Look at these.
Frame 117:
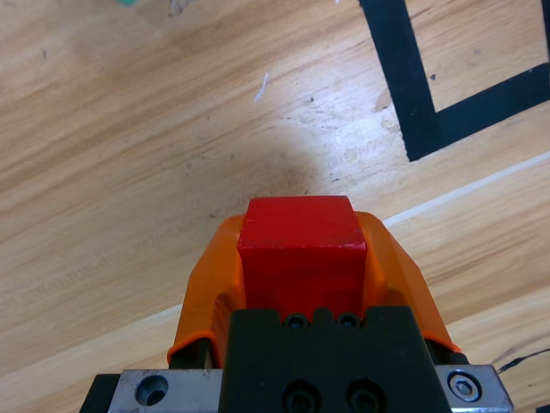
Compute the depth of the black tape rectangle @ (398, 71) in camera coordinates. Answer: about 17.8 centimetres
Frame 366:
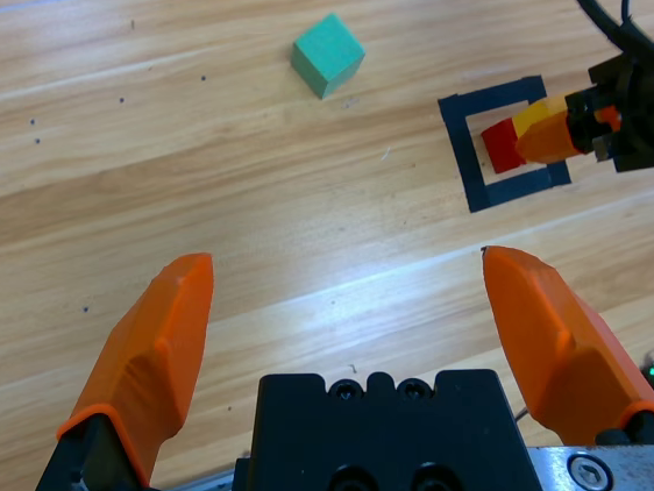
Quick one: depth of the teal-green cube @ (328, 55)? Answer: about 34.6 centimetres
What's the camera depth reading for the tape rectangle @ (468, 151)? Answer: about 40.2 centimetres
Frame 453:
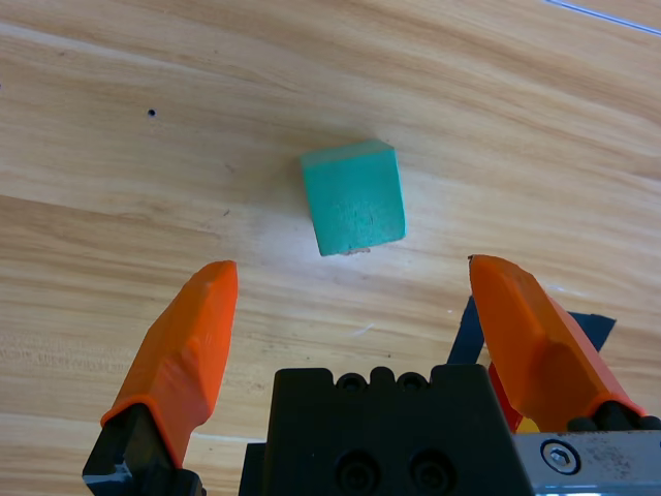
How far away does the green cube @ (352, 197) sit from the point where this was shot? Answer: about 17.4 centimetres
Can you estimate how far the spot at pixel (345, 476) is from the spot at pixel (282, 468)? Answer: about 1.0 centimetres
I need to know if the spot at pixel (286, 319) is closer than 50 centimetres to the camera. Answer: yes
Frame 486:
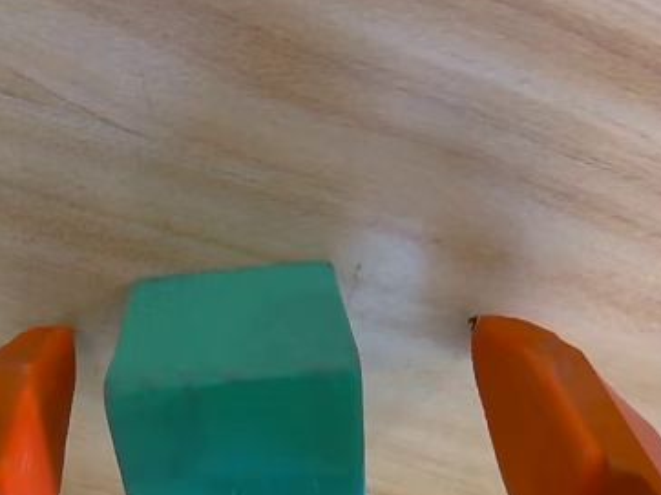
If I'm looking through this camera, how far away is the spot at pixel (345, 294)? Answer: about 15.1 centimetres
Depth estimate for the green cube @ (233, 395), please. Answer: about 10.7 centimetres
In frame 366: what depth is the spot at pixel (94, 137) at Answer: about 35.9 centimetres
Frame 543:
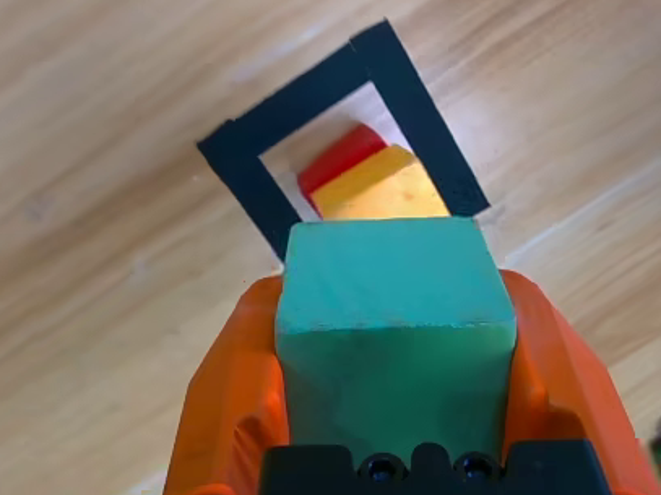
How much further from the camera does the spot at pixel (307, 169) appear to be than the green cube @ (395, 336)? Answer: about 19.3 centimetres
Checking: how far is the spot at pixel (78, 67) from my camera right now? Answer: about 28.1 centimetres
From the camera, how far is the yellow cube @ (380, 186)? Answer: about 22.6 centimetres
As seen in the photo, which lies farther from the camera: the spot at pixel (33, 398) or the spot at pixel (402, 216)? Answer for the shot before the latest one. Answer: the spot at pixel (402, 216)
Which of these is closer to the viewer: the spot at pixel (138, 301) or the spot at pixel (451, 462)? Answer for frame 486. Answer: the spot at pixel (138, 301)
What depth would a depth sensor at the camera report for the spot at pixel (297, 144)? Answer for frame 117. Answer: about 18.9 centimetres
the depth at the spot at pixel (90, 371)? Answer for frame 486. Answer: about 15.1 centimetres
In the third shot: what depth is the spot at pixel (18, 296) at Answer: about 22.0 centimetres
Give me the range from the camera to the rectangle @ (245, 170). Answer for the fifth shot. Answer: about 30.0 centimetres
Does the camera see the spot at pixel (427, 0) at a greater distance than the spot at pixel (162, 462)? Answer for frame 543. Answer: no
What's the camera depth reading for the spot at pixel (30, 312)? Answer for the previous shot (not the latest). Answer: about 14.4 centimetres
